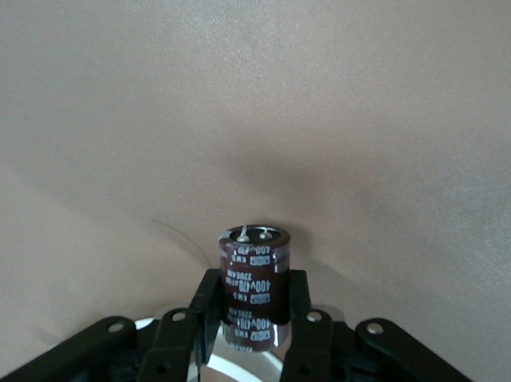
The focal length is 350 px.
For a two-finger grasp, how wide is the capacitor, in centimetres? 2.8 cm
What is the true length of the capacitor, not its size in pixels, in centimetres? 5.3 cm
From the camera, how far is the capacitor, in centimetres? 13.9 cm
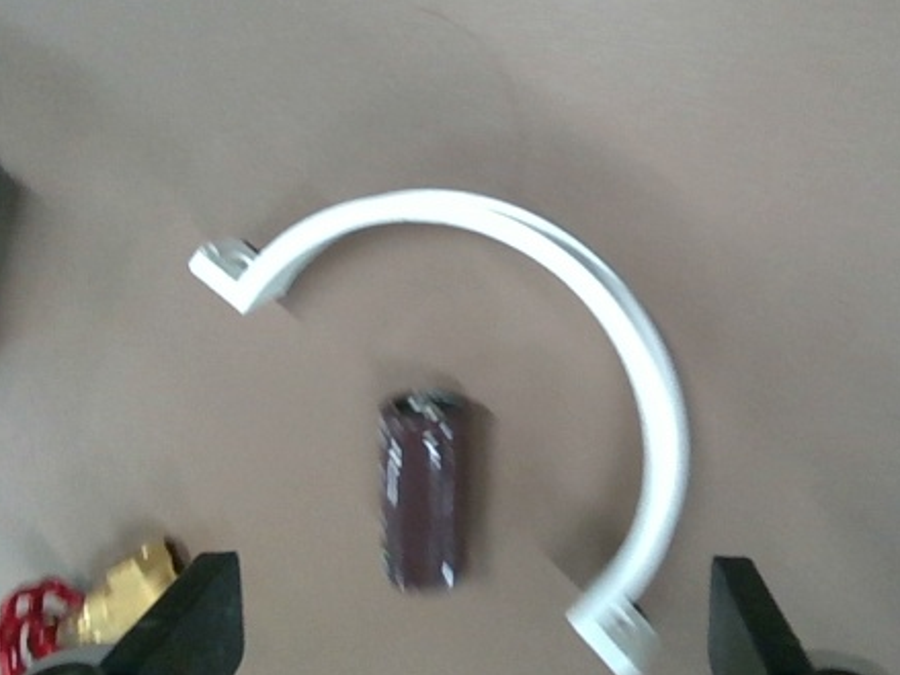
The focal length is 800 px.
For a two-finger grasp, how wide is the dark cylindrical electrolytic capacitor, in centimetres? 2.9 cm
What is the true length of the dark cylindrical electrolytic capacitor, not its size in pixels, in centimetres? 6.6 cm
From the camera, how far is the clip, in centimetres? 23.0 cm
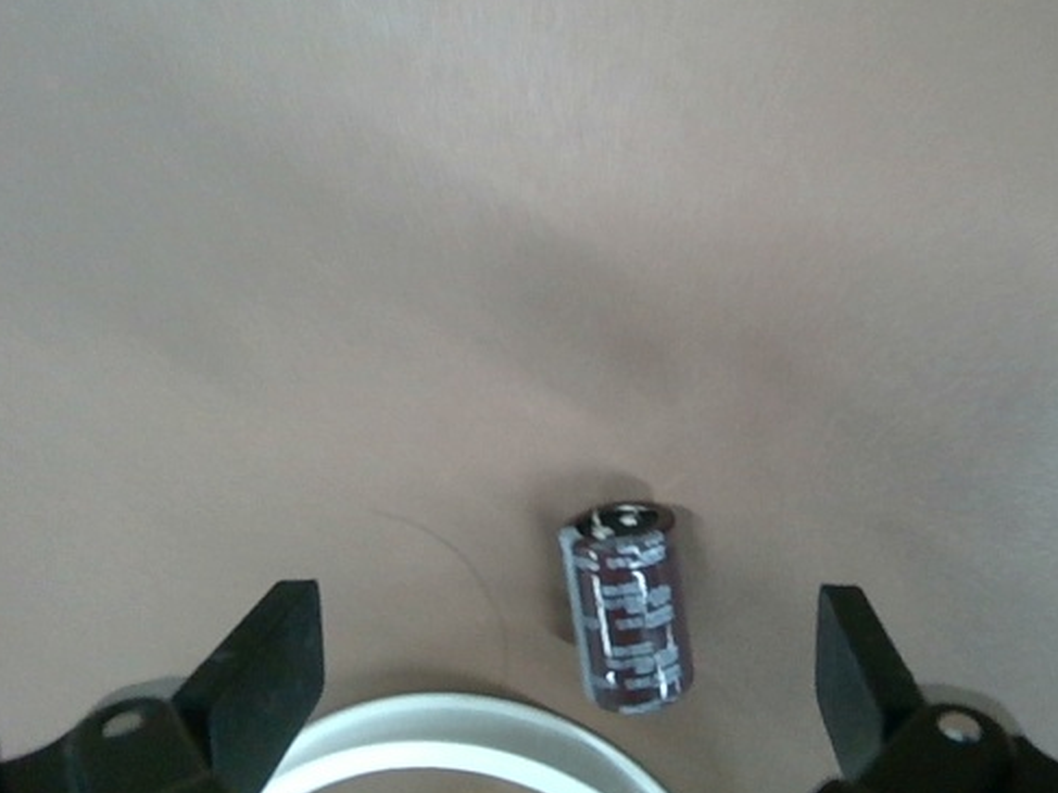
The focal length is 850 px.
From the camera, how far is the capacitor, in centimetres? 20.7 cm
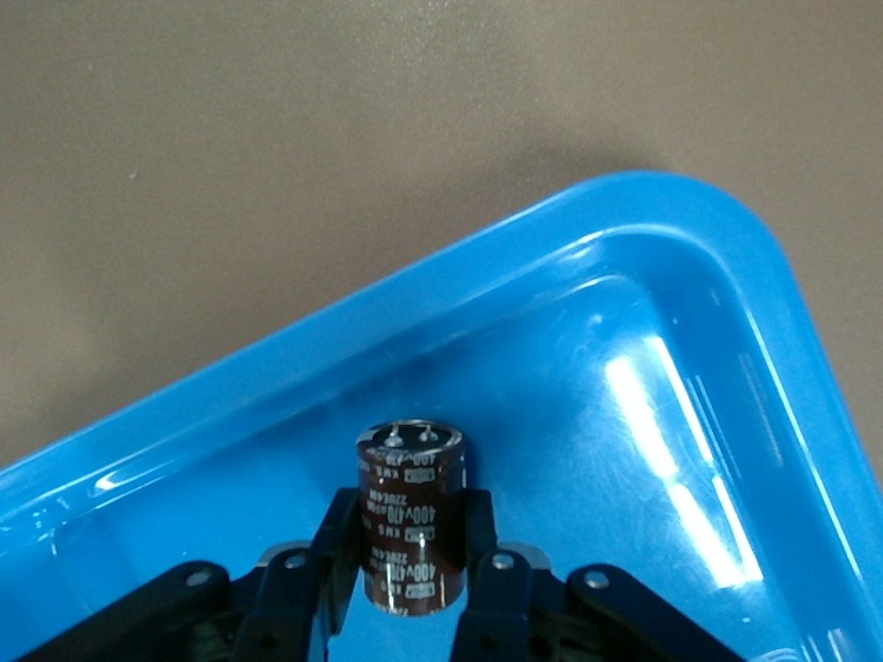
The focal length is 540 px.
From the camera, how far is the dark brown capacitor, in centimetres? 13.8 cm
